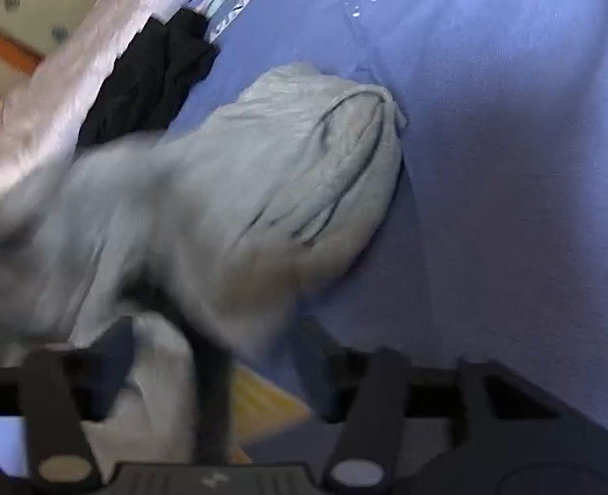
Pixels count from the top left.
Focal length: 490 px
Q1. Can you tell how far the point at (601, 228) is from the camera? Roughly is fine.
A1. 0.13m or so.

Q2. If I'm looking through this camera, how far away is the point at (21, 89)? Roughly is fine.
A2. Roughly 1.52m from the viewpoint.

Q3. What's the as-the-crow-flies distance from the point at (366, 67) to the point at (540, 187)? Roughly is fine.
A3. It's about 0.14m.

Q4. Guess how far the point at (366, 67) is from the lens. Roughly is fine.
A4. 0.26m from the camera.

